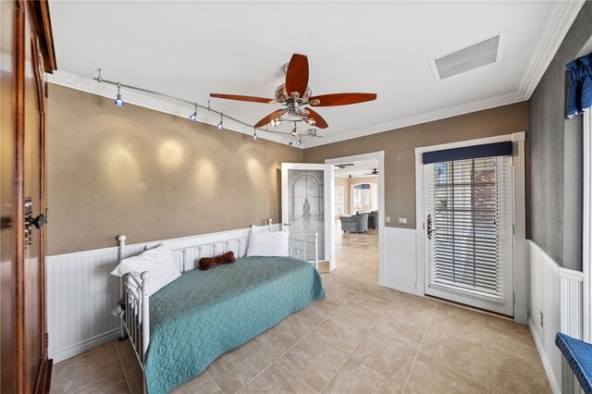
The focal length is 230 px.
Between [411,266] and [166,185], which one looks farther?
[411,266]

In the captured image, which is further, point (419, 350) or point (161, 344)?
point (419, 350)

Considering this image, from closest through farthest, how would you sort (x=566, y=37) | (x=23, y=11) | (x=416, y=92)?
(x=23, y=11) → (x=566, y=37) → (x=416, y=92)

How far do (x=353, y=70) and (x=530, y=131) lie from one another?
7.00 feet

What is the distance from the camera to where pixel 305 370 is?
1.96 meters

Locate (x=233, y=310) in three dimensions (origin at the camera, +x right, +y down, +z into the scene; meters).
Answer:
(-0.58, 1.06, 2.18)

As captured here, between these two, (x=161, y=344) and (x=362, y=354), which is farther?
(x=362, y=354)

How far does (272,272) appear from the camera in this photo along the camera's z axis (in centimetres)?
278

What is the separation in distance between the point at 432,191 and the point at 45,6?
3870mm

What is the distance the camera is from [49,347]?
206 centimetres

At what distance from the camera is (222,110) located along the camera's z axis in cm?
310

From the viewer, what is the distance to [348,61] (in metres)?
2.04

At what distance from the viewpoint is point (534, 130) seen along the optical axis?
2422 mm

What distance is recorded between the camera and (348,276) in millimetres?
4184

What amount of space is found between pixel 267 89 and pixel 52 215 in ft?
7.79

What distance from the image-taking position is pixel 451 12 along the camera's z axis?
5.03 feet

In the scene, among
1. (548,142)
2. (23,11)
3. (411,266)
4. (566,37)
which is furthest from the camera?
(411,266)

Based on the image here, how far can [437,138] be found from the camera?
3.23 metres

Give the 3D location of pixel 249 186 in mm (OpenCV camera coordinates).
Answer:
(-774, -176, 3854)

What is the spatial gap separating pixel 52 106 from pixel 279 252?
2959 mm

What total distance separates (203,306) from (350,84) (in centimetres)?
255

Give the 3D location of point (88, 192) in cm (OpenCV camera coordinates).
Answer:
(-206, -4, 230)

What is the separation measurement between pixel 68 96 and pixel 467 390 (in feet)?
13.9
